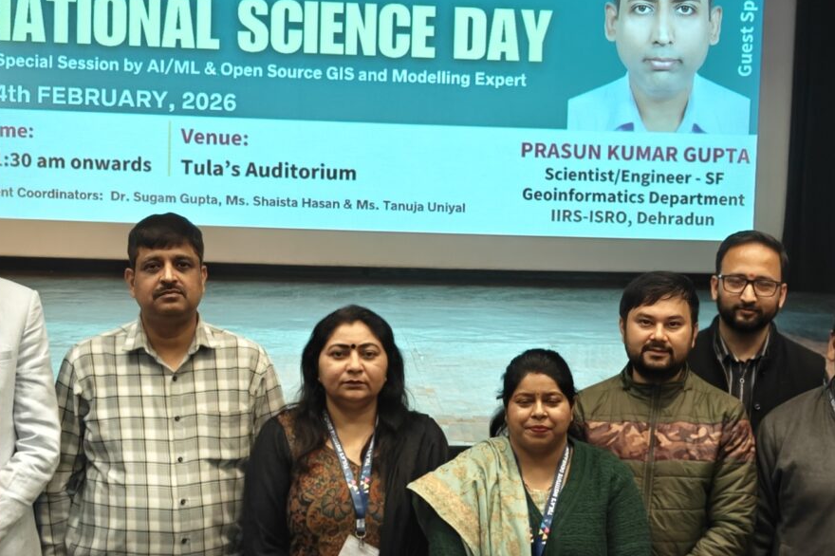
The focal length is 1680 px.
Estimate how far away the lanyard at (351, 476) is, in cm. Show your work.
Edge pixels: (324, 411), (359, 538)
Actual size ≈ 29.5 cm
Size in pixels = √((359 - 324)² + (538 - 411)²) = 132 px
Distance from the camera = focal length · actual size / size in pixels = 1680 · 29.5 / 132 = 375.5 cm
